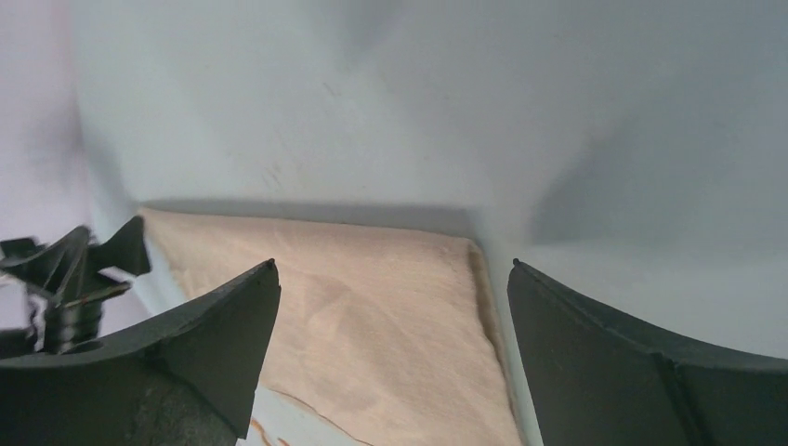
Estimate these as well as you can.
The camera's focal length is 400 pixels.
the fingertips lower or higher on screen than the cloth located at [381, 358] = higher
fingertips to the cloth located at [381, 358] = 14 centimeters
